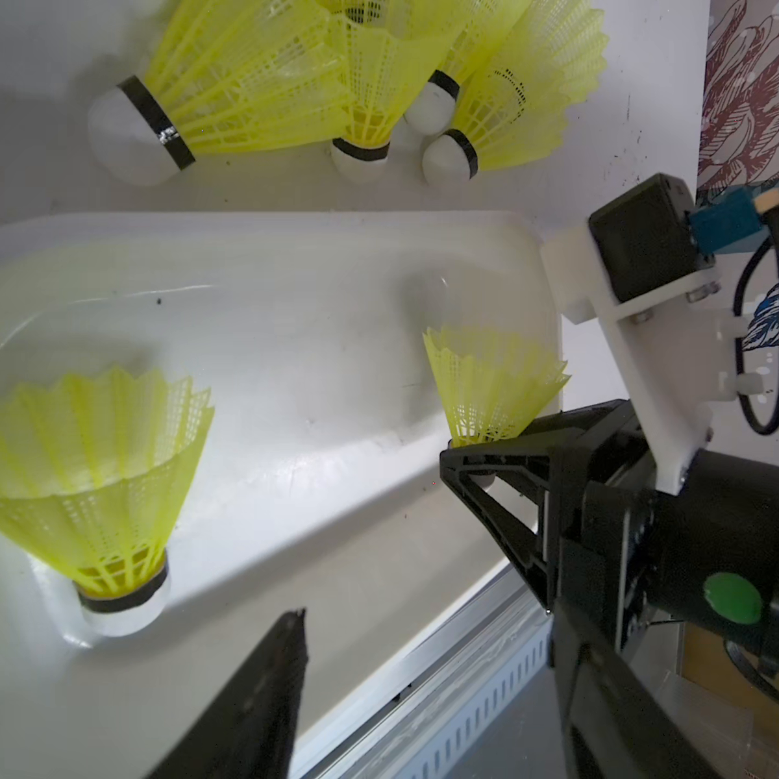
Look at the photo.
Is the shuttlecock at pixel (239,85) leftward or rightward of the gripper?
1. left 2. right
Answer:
1
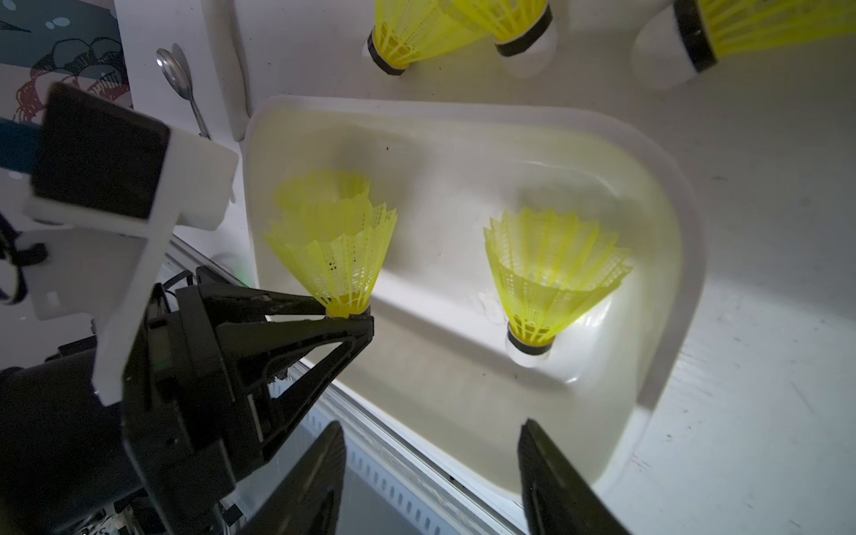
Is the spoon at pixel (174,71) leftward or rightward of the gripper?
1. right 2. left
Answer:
2
